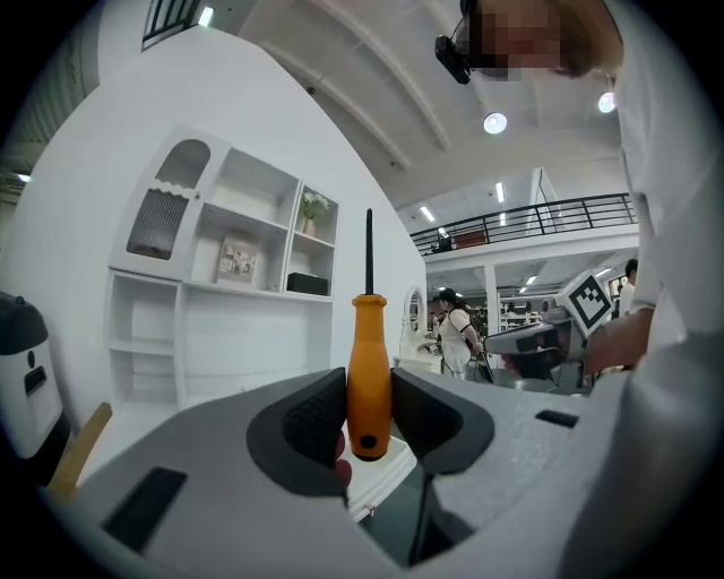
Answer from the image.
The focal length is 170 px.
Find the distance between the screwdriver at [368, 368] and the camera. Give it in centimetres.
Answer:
The screwdriver at [368, 368] sits about 10 cm away.
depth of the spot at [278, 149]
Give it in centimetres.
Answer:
The camera is 86 cm from the spot at [278, 149].
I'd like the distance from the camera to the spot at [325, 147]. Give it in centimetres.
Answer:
The camera is 119 cm from the spot at [325, 147].
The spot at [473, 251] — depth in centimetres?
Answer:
363 cm or so.
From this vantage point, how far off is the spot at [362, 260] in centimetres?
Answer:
Its depth is about 141 cm.
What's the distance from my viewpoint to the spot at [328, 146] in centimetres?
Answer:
Roughly 122 cm.
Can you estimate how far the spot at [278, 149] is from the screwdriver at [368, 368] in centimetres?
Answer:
Around 134 cm.
